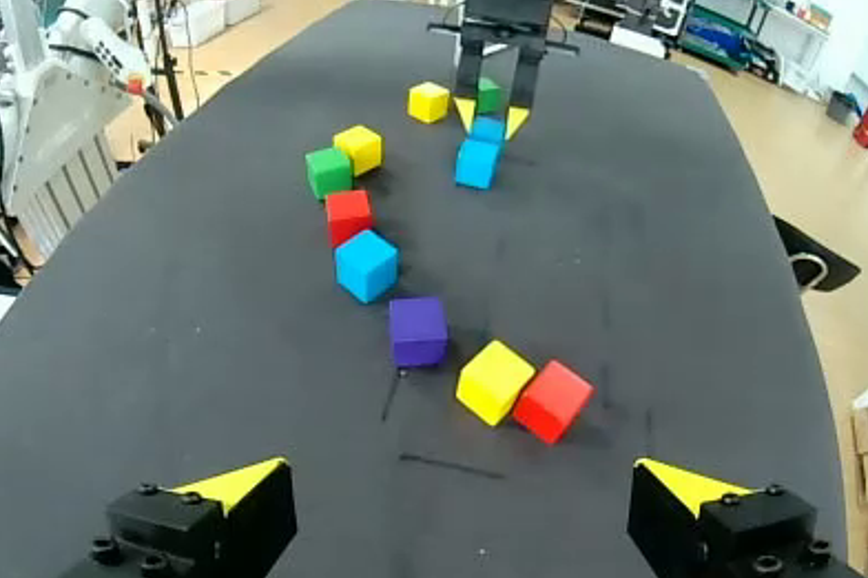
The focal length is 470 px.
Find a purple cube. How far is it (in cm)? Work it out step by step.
Location: (417, 317)
Opposite edges: (419, 297), (419, 366)
Size in pixels = 366 − 297 = 69 px
Actual size ≈ 4.0 cm
Depth = focal length × actual size ÷ size in pixels = 470 × 4.0 ÷ 69 = 27.2 cm
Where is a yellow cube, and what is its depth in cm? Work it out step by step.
Location: (492, 379)
Opposite edges: (470, 411), (514, 352)
Size in pixels = √((514 − 470)² + (411 − 352)²) = 74 px
Actual size ≈ 4.2 cm
Depth = focal length × actual size ÷ size in pixels = 470 × 4.2 ÷ 74 = 26.7 cm
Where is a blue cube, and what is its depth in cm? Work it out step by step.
Location: (364, 257)
Opposite edges: (345, 244), (389, 288)
Size in pixels = √((389 − 345)² + (288 − 244)²) = 62 px
Actual size ≈ 4.1 cm
Depth = focal length × actual size ÷ size in pixels = 470 × 4.1 ÷ 62 = 31.1 cm
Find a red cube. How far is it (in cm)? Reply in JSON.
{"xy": [545, 408], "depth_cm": 24.2}
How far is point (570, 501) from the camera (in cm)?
24.0
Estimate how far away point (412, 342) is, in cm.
25.9
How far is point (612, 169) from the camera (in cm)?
45.2
